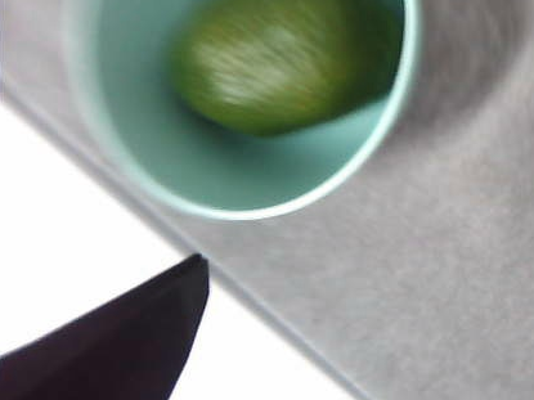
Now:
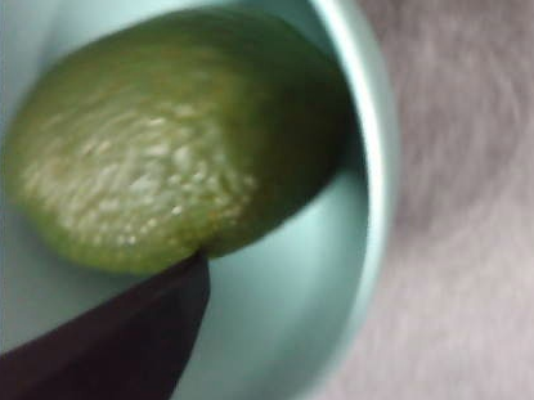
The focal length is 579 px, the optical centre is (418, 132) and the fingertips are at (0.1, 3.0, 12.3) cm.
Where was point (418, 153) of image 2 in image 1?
[431, 70]
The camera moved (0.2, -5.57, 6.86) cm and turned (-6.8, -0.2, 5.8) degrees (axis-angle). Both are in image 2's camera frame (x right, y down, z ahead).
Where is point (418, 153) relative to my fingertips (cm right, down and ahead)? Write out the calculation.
Match in image 1: (431, 70)
Lens distortion: small
With the camera's turn undone = (431, 70) rotated by (6.8, 0.2, -5.8) degrees = (423, -2)
Disparity in y = -2 - 153 = -155 px
Pixels from centre = -2 - 132 = -134 px
Depth = (focal length × move down - pixels from centre × move ahead) / disparity = (579 × (-5.57) - (-134) × 6.86) / (-155) = (-3225.03 - (-919.24)) / (-155) = -2305.79 / (-155) = 14.9 cm
Right of the camera = (x - centre x) × depth / focal length = (418 - 418) × 14.9 / 579 = 0.0 cm
Down from the camera = (y - centre y) × depth / focal length = (153 - 132) × 14.9 / 579 = 0.5 cm
Offset = (right, down, depth) - fingertips = (0.0, 0.5, 14.9) - (0.1, 3.0, 12.3) = (-0.1, -2.5, 2.6) cm
Between the fingers? no
